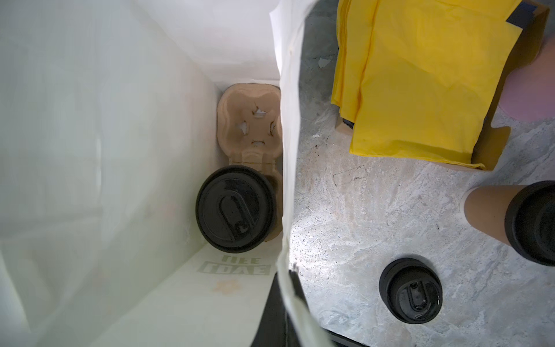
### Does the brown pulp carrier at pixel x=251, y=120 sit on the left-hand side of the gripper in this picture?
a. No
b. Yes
b.

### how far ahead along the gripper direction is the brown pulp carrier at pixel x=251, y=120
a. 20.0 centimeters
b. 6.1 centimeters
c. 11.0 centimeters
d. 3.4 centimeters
a.

